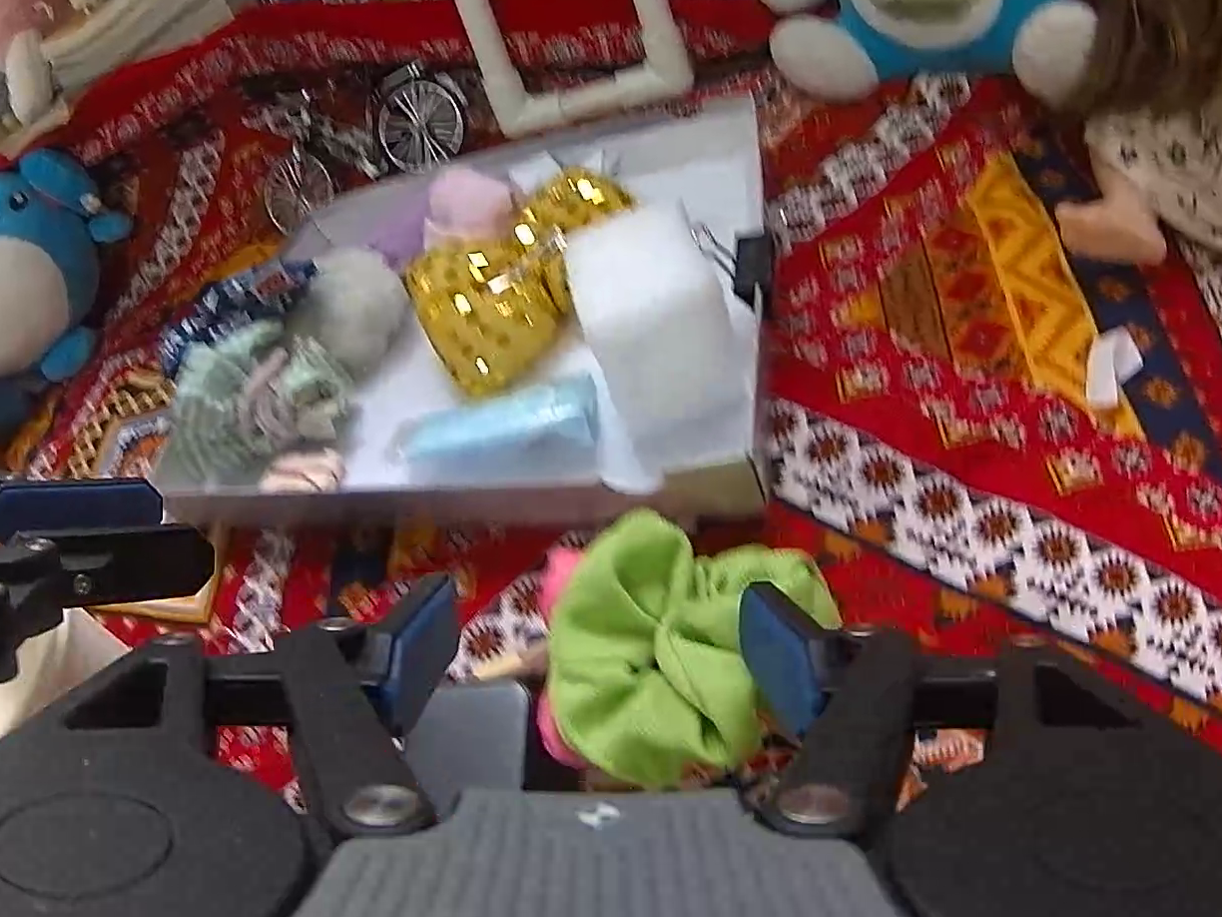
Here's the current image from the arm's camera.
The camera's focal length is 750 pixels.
Report the vector from the camera to the green scrunchie as three numbers in cm, with axes x right, y down, z forward.
(1.2, 6.8, 17.5)

